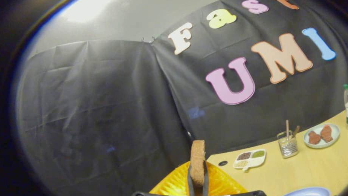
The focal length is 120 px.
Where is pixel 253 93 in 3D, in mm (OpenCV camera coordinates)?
(497, -50, 667)

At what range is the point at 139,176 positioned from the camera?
58.5 cm

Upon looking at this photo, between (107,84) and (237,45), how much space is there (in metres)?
0.941

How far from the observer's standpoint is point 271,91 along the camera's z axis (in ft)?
1.933

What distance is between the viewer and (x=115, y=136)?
2.158ft

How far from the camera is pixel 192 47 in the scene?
93.4 cm

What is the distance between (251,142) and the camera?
0.674 meters

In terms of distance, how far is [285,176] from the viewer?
0.653 feet

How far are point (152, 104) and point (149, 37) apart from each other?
95.6cm

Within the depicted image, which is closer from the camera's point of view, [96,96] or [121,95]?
[96,96]

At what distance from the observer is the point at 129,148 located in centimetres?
66.2

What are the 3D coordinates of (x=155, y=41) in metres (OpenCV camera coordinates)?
(-0.232, -0.698, 1.213)

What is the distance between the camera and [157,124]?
852mm

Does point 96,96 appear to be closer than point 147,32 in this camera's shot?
Yes

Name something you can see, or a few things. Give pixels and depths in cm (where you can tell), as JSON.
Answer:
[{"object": "small white divided dish", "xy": [251, 159], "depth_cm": 43.1}, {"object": "clear glass cup", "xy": [288, 145]}, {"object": "round pale plate", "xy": [321, 136]}, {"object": "pale blue-rimmed plate", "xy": [304, 193]}, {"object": "pale wooden table", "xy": [306, 170]}]

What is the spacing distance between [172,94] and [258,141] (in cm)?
79.9

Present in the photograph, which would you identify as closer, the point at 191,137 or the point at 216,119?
the point at 216,119

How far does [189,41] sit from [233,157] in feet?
3.451
